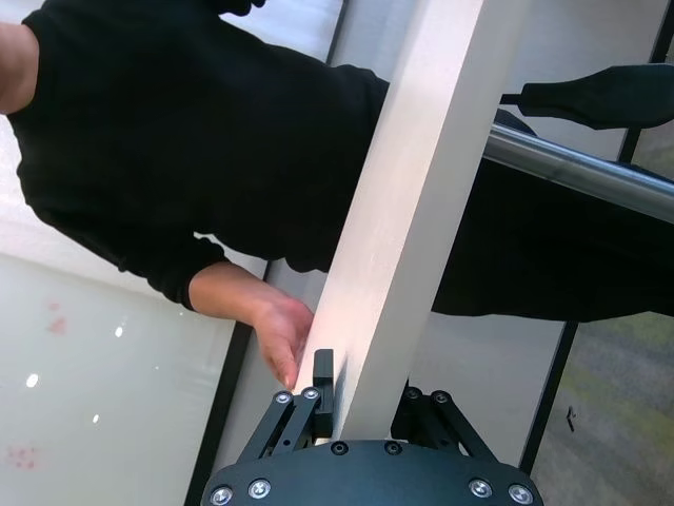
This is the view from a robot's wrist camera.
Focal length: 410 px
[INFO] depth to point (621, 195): 0.32 metres.
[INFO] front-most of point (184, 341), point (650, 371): Point (650, 371).
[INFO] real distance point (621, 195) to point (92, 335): 1.35 metres.
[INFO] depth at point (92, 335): 1.24 metres.
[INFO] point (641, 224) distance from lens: 0.64 metres.
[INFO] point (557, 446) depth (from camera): 1.27 metres.
